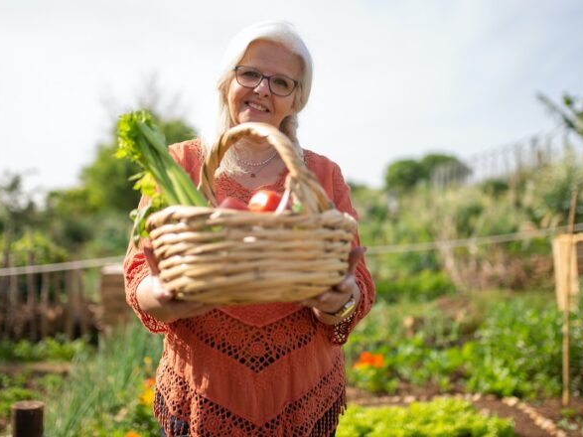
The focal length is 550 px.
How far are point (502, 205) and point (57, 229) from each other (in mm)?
11035

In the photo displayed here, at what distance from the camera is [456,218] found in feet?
35.8

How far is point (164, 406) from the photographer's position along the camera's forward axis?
5.27ft

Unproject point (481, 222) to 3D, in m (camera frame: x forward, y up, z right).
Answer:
(9.89, -0.08, 3.35)

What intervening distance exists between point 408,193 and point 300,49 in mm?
16631

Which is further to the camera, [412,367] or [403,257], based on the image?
[403,257]

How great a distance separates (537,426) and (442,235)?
6667 mm

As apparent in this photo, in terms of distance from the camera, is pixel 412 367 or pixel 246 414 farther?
pixel 412 367

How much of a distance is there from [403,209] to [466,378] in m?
11.0

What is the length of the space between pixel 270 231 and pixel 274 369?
579mm

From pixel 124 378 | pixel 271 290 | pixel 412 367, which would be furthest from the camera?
pixel 412 367

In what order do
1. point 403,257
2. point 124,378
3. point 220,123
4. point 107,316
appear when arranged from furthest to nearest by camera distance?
1. point 403,257
2. point 107,316
3. point 124,378
4. point 220,123

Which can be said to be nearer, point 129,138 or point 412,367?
point 129,138

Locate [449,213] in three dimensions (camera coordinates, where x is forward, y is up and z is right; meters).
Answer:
(11.15, 0.11, 3.15)

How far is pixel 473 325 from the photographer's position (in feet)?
19.7

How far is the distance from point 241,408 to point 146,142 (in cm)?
75

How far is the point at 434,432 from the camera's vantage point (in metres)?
2.84

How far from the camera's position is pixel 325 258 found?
1.16m

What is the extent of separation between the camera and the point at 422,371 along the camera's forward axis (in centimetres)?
455

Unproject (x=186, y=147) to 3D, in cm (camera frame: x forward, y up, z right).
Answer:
(167, 22, -32)

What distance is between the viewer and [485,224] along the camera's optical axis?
10.5m

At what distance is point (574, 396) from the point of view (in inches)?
154

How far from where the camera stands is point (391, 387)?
4331mm
